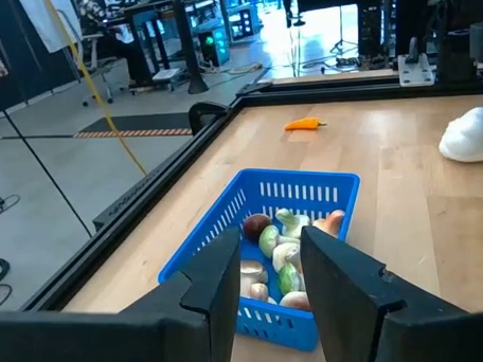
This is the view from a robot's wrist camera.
Looking through the camera, which side of the orange pepper at (307, 124) does the garlic bulb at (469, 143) not sit on, left or right?
Left
Poking the garlic bulb so it drifts away from the orange pepper at (307, 124): right or left side, as the camera sees it?
Left
